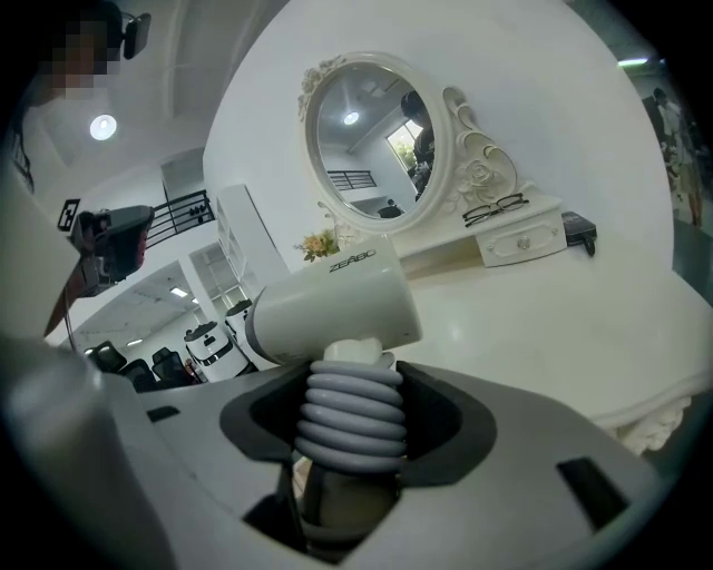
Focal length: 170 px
Estimate the camera's range to the white hair dryer at pixel column 334, row 313. -> I'd estimate 9.6 centimeters.
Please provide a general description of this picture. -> A wide-angle view from a gripper shows a pale device with a ribbed grey coil in front of a white vanity table with an ornate oval mirror, in a large indoor space.
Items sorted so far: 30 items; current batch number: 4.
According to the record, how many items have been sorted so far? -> 30 items.
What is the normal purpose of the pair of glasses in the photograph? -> They are normally worn over the eyes, usually to improve vision.
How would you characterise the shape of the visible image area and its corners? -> Rounded fisheye view with dark corners.
